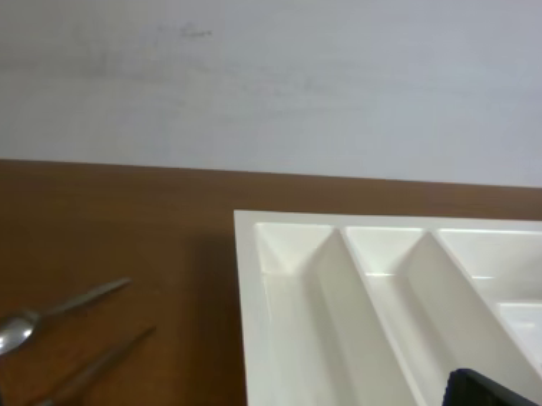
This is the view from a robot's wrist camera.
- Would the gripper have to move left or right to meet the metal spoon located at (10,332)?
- left
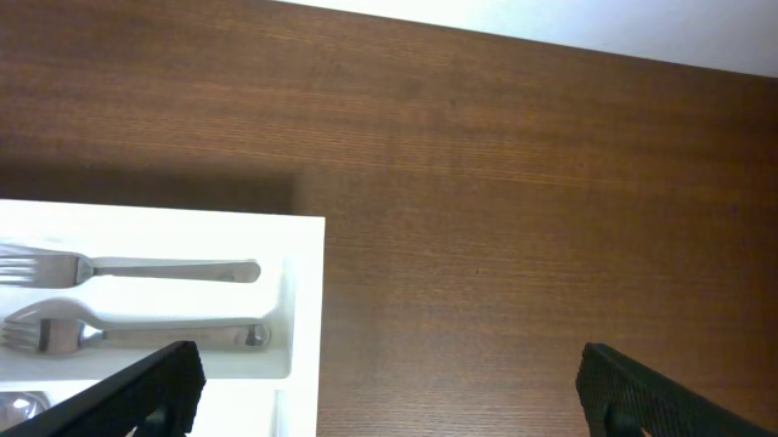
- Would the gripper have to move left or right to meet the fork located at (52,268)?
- left
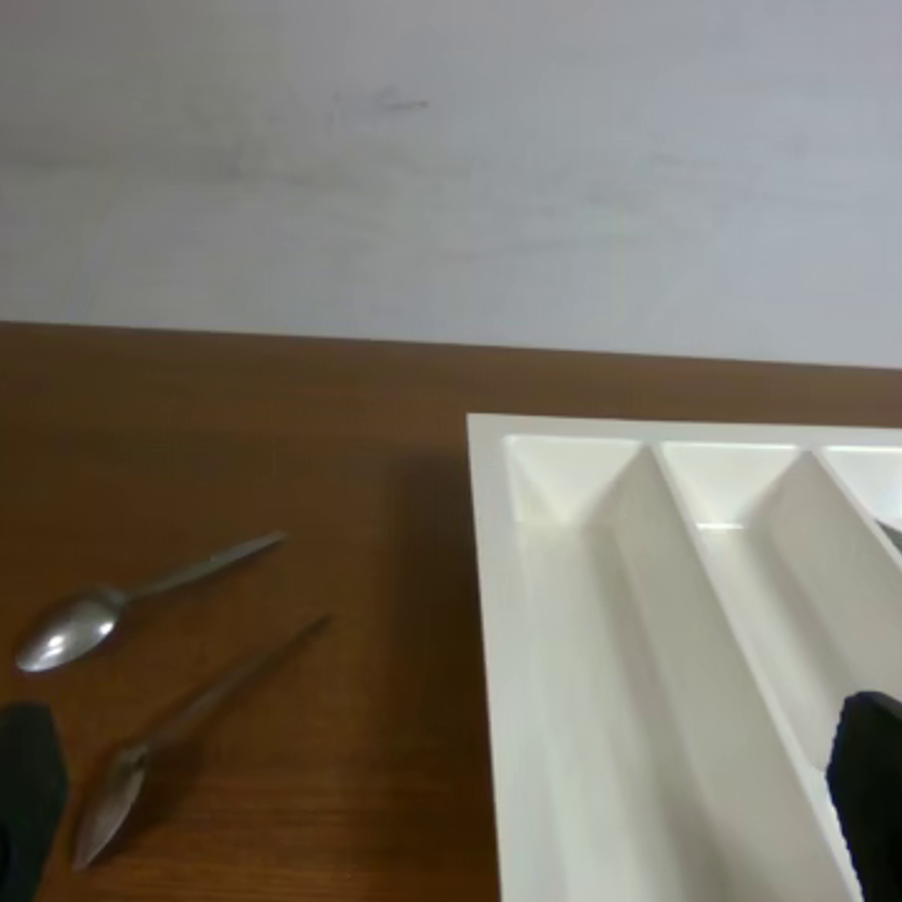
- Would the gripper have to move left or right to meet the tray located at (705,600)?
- right
